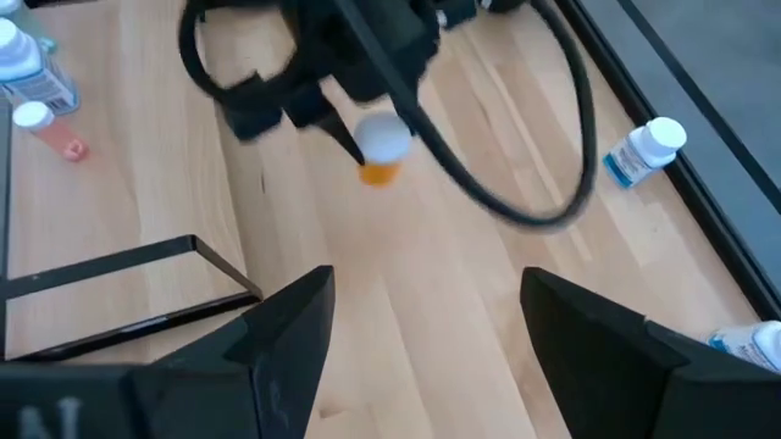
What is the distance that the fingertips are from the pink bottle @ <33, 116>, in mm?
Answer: 406 mm
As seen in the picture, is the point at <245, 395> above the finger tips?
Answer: no
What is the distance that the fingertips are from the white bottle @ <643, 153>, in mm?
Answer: 432 mm
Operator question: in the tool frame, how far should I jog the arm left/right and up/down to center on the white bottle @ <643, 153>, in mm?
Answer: right by 270 mm, then down by 34 mm
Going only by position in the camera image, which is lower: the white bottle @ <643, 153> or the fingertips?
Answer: the fingertips
